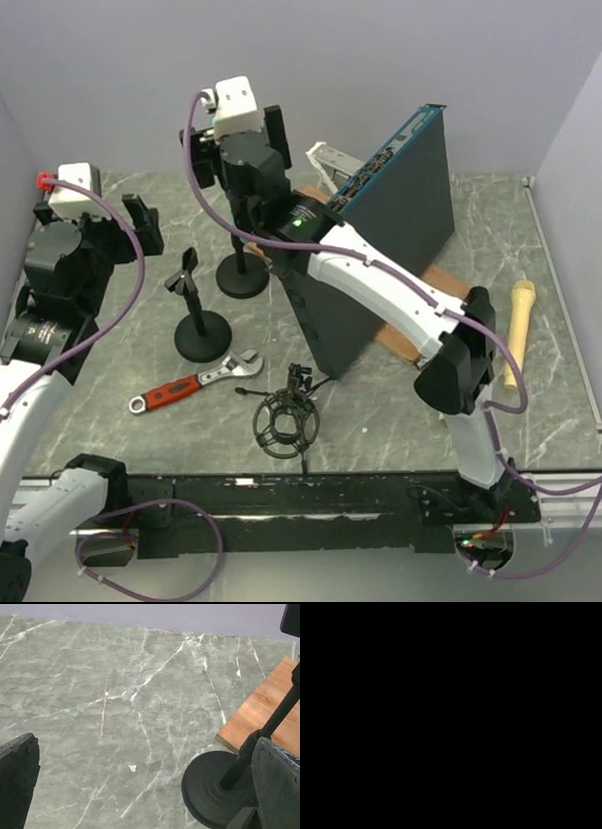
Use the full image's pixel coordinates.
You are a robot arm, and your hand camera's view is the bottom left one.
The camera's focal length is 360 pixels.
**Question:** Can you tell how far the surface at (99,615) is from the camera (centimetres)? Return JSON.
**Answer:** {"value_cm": 62.7}

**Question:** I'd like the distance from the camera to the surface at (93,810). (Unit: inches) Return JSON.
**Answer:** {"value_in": 18.2}

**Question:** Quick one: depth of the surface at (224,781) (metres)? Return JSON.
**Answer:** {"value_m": 0.469}

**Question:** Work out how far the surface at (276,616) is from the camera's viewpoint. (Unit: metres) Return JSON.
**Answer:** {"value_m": 0.632}

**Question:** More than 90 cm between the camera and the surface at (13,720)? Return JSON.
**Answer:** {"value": false}

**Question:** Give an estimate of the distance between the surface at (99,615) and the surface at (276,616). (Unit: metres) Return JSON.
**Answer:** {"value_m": 0.312}

